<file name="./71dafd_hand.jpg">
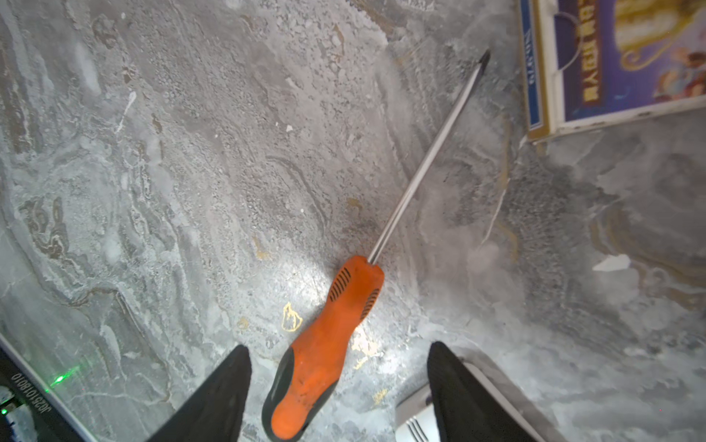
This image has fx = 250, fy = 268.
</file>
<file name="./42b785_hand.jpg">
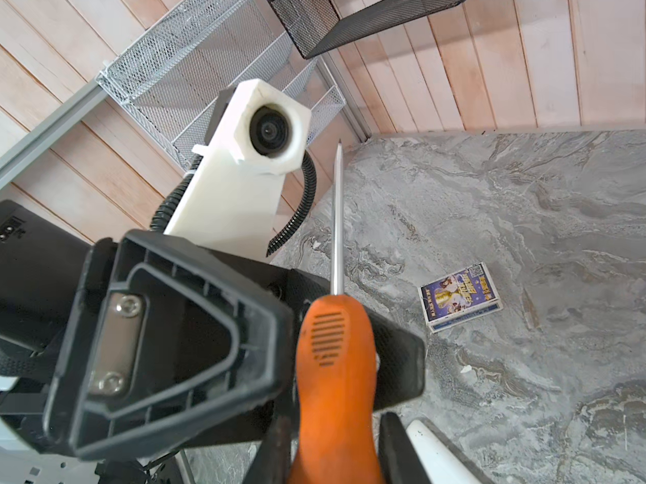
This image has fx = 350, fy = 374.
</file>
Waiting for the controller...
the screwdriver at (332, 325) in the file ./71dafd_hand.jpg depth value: 0.118m.
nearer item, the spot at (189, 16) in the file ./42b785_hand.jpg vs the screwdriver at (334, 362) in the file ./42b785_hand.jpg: The screwdriver at (334, 362) in the file ./42b785_hand.jpg.
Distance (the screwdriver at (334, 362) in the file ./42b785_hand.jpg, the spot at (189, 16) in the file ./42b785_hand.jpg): 0.650m.
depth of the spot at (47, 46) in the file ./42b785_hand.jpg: 0.549m.
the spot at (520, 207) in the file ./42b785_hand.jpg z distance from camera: 0.471m.
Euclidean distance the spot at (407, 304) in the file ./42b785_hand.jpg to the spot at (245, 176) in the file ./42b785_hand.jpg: 0.375m.
